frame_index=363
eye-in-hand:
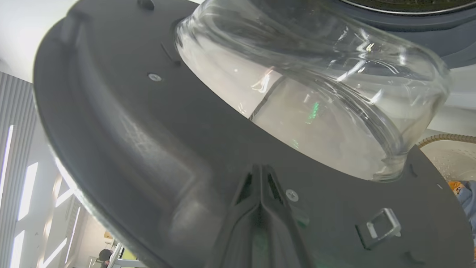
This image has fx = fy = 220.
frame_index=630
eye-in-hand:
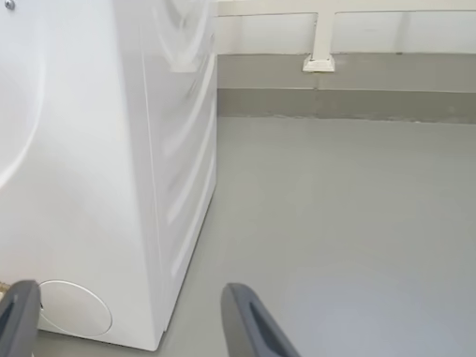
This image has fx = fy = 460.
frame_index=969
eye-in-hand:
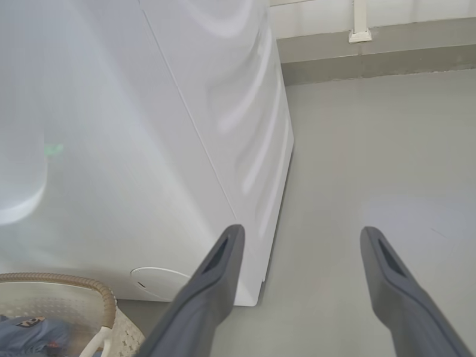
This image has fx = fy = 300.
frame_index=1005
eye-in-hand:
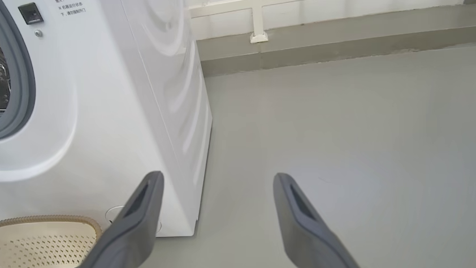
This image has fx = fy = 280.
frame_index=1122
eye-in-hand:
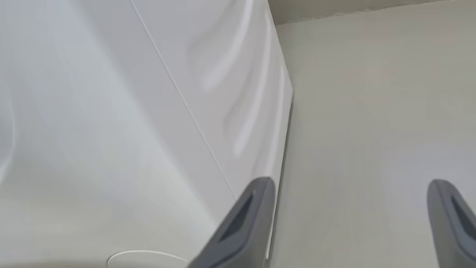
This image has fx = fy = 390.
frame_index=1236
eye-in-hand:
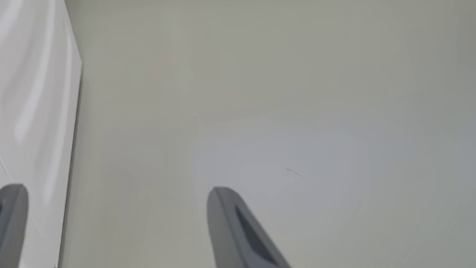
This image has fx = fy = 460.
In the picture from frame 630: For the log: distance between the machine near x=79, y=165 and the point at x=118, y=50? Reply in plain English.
I'd say 4.6 inches.
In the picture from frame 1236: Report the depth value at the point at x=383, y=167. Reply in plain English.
It's about 22.6 inches away.
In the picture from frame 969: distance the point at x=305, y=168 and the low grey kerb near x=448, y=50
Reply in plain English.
Roughly 22.2 inches.
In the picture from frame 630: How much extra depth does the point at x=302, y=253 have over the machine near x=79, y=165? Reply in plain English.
I'd say 13.9 inches.
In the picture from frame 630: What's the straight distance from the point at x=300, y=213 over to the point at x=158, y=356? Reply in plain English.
Roughly 15.1 inches.
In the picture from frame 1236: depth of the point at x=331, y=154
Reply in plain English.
23.1 inches, roughly.
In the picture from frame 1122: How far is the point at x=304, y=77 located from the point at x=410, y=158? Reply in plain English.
Looks like 13.1 inches.
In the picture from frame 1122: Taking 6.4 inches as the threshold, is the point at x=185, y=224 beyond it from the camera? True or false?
true
